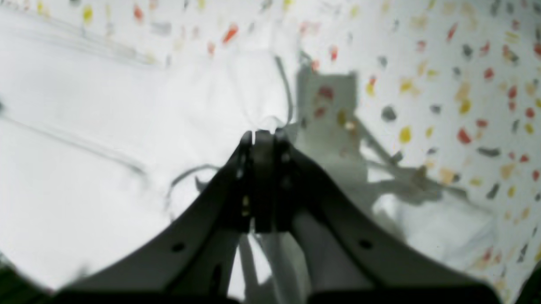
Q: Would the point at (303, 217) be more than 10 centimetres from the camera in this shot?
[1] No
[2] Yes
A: [1]
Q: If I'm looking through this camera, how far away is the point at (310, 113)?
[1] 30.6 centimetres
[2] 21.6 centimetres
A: [2]
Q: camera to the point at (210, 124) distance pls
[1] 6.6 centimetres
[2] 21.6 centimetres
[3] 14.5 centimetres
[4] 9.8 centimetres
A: [2]
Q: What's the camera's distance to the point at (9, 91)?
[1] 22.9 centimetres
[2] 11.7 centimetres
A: [1]
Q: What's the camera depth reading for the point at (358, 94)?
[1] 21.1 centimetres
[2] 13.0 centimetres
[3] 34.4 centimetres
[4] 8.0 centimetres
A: [1]
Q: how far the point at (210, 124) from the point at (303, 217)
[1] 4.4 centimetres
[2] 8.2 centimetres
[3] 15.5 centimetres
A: [3]
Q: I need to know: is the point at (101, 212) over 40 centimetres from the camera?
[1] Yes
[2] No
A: [2]
